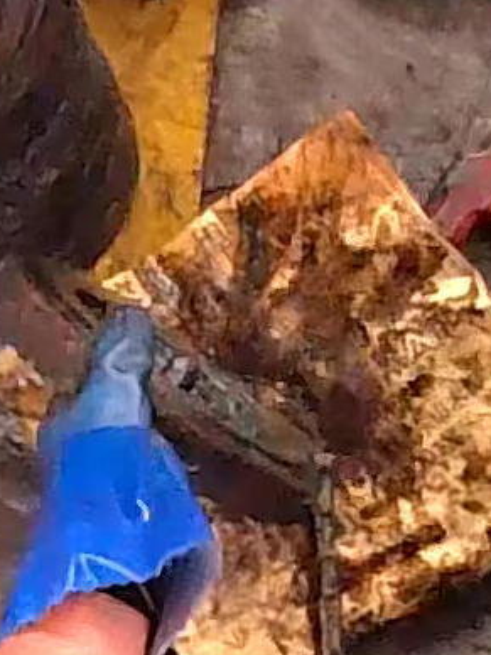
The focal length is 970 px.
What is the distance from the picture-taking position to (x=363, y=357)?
0.736 meters

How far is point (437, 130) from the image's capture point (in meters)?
0.811

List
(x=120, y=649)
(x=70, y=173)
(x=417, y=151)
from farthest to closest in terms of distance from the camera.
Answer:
1. (x=417, y=151)
2. (x=70, y=173)
3. (x=120, y=649)

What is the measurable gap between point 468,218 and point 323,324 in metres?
0.145

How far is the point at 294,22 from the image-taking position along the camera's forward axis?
83.4 cm

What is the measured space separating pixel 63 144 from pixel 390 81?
11.44 inches

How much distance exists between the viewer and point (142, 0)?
852 millimetres

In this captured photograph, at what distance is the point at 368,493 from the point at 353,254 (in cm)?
18.4

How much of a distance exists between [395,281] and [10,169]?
0.921 ft

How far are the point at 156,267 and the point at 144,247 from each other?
0.112 feet

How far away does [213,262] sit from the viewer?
30.74 inches

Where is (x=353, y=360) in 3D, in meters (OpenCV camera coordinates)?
(0.083, 0.025, 0.740)

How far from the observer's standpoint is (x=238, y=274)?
78.0cm

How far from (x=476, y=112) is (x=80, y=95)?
336 mm

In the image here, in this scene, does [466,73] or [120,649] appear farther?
[466,73]

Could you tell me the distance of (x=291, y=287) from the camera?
2.475ft

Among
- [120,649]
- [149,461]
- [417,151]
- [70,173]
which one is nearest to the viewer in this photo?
[120,649]

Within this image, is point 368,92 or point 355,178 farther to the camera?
point 368,92

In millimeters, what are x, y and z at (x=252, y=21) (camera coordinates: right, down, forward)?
(7, -258, 838)

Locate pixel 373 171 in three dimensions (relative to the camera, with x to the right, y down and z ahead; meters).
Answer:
(0.096, -0.116, 0.726)

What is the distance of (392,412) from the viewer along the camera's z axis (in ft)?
2.399

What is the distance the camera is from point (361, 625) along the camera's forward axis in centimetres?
71.8

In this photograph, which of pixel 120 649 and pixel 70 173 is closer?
pixel 120 649
